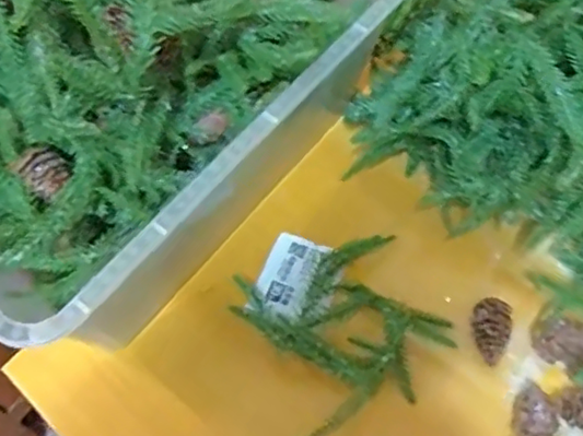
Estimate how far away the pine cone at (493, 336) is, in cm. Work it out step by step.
Edges: (492, 297), (492, 367)
Real span ≈ 4.0 cm
Apparent span = 367 − 297 = 70 px
Focal length ≈ 650 px
Depth = focal length × real span ÷ apparent span = 650 × 4.0 ÷ 70 = 37.1 cm
